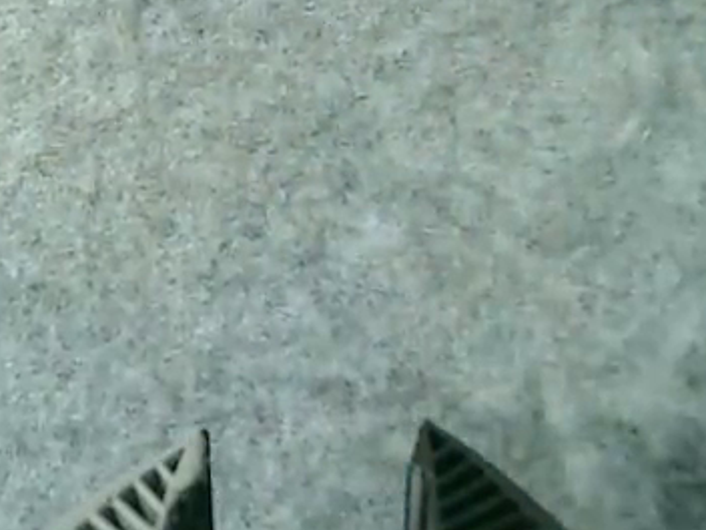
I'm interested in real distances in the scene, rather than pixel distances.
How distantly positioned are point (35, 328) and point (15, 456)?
0.088 feet

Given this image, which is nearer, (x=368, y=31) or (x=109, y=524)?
(x=109, y=524)

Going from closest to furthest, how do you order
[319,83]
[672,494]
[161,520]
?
[161,520]
[672,494]
[319,83]

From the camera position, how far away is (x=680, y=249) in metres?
0.161

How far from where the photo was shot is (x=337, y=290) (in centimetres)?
17.4

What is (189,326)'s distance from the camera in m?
0.179

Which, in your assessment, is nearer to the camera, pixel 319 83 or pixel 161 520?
pixel 161 520

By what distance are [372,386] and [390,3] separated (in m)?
0.082

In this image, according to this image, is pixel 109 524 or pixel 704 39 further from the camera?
pixel 704 39

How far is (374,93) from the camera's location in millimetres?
187

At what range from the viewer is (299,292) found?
0.176 metres

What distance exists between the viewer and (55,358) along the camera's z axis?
18.3 cm

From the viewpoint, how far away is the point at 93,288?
18.7 centimetres

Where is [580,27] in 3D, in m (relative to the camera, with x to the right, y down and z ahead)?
(0.044, -0.046, 0.181)

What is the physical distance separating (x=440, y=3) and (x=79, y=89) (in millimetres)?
83

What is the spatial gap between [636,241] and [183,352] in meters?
0.087

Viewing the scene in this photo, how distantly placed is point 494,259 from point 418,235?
1.5 cm

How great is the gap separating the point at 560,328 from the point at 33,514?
10.6 cm

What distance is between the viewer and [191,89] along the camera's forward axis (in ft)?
0.651

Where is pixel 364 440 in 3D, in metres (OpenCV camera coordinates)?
(0.002, 0.032, 0.162)

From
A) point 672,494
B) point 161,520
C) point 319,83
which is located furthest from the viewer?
point 319,83

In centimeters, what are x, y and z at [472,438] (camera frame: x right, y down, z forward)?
(2.1, 3.0, 15.8)

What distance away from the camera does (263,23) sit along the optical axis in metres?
0.200
